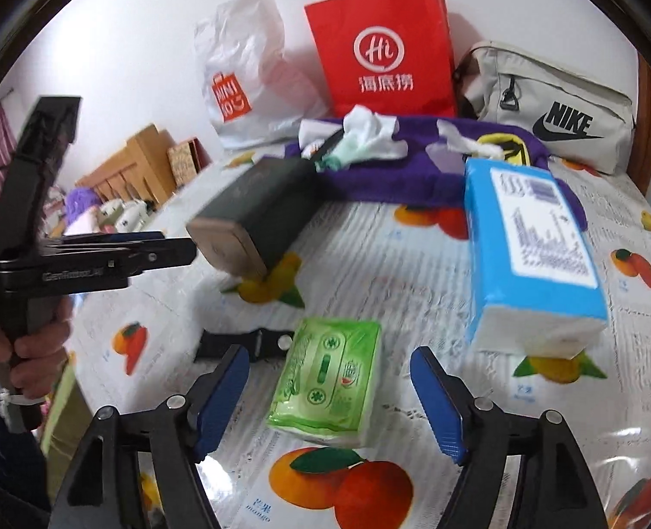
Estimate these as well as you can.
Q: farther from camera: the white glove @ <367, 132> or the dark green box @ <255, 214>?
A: the white glove
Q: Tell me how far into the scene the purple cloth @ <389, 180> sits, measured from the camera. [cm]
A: 24.8 centimeters
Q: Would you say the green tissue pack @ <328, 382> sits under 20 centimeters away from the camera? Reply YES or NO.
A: YES
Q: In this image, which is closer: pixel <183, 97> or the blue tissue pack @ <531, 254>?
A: the blue tissue pack @ <531, 254>
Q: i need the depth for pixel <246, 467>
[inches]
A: 4.9 inches
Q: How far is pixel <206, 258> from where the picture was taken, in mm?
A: 255 millimeters
